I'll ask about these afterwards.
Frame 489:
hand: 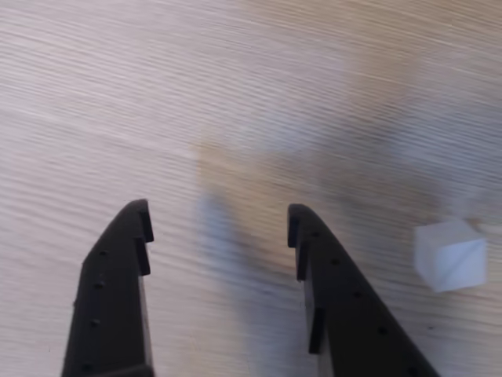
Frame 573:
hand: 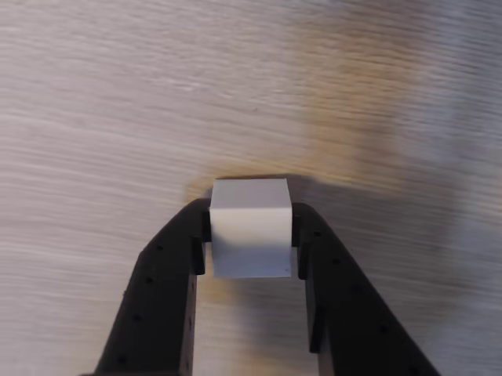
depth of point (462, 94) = 0.116 meters
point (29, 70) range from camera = 0.106 meters
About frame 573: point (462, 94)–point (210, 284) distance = 0.145 meters
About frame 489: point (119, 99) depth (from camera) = 0.154 meters
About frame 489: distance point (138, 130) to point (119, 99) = 0.019 meters
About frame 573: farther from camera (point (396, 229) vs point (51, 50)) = point (396, 229)
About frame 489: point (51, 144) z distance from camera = 0.153 meters
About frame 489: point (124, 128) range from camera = 0.156 meters
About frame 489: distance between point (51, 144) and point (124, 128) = 0.041 meters
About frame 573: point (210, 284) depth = 0.140 meters
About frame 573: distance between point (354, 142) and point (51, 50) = 0.128 meters
